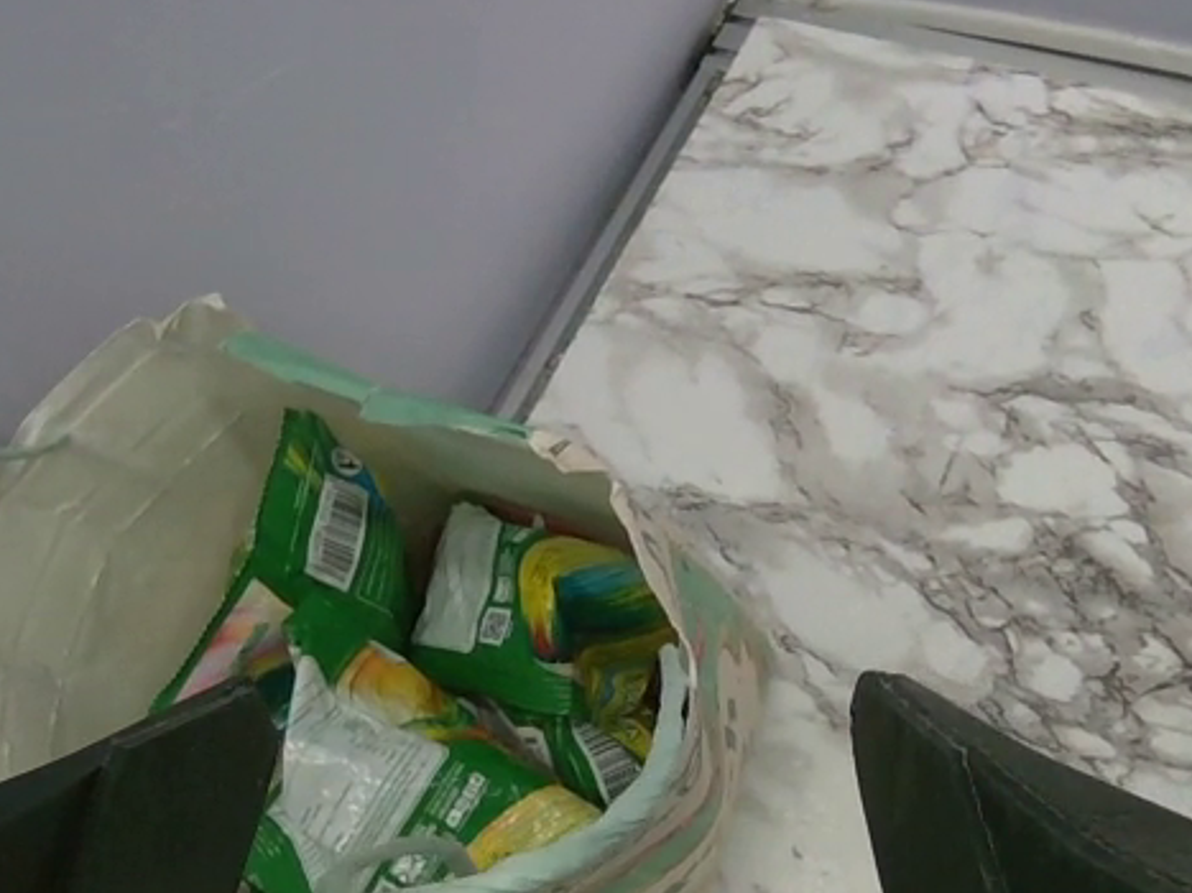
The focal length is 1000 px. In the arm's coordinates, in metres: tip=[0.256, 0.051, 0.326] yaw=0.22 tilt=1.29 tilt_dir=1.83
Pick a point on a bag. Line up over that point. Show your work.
Bag: at (85, 575)
Where the gripper would land: (630, 792)
Gap right in the picture ~ -0.181 m
Gap up in the picture ~ 0.085 m
Picture right, in the arm's axes = (cos(yaw), sin(yaw)) = (cos(0.22), sin(0.22)) = (0.976, 0.218)
Picture up, in the arm's axes = (-sin(yaw), cos(yaw)) = (-0.218, 0.976)
Move = gap right * picture right + gap up * picture up = -0.181 * (0.976, 0.218) + 0.085 * (-0.218, 0.976) = (-0.195, 0.044) m
Target = tip + move = (0.256, 0.051) + (-0.195, 0.044) = (0.061, 0.095) m
Distance to move = sqrt((-0.195)**2 + 0.044**2) = 0.200 m
Lined up before the move (within 0.02 m)? 0.200 >= 0.02, so no
